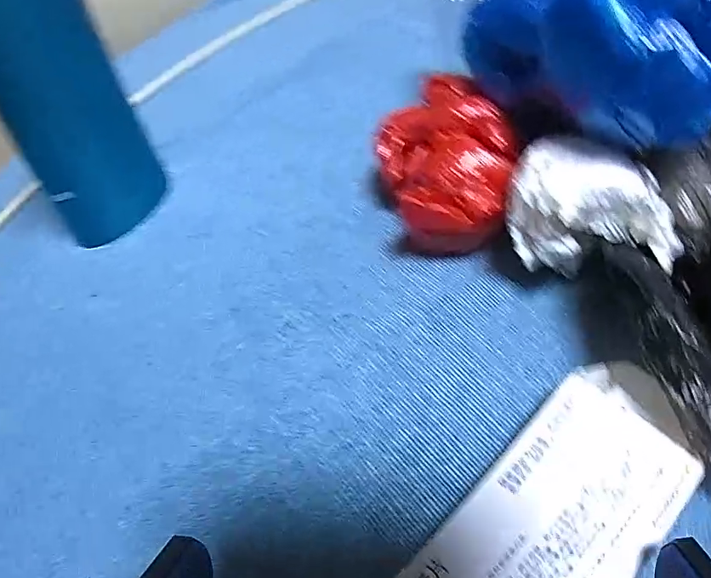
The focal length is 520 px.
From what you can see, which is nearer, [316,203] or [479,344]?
[479,344]

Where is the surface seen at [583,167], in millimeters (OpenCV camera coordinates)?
(67, -39, 145)

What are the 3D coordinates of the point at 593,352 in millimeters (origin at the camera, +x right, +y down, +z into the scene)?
(76, 19, 156)

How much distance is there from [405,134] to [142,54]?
1.437ft

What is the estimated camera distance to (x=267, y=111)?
314 mm

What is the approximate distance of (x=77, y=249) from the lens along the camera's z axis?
26.4 centimetres

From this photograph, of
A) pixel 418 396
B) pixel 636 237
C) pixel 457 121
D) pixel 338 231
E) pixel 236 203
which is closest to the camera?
pixel 636 237

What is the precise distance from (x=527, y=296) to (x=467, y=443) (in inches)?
2.37

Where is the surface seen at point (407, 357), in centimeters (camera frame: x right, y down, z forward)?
(1.7, 2.2, 16.9)

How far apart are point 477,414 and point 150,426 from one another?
11.4 cm

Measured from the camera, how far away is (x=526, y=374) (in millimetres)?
156

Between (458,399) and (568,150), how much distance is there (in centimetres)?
8.6

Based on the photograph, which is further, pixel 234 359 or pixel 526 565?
pixel 234 359

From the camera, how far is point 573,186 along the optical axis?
0.143 meters

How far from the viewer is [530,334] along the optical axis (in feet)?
0.544

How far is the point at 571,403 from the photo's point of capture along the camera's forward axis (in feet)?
0.467

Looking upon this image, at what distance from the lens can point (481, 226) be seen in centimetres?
17.5

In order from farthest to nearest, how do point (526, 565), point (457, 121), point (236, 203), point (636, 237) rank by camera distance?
point (236, 203)
point (457, 121)
point (636, 237)
point (526, 565)

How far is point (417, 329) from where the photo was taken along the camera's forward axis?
176 millimetres

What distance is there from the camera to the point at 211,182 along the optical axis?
27.0 cm

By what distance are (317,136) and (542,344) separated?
0.173m

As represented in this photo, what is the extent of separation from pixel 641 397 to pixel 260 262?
0.154 m

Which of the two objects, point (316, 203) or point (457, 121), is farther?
point (316, 203)
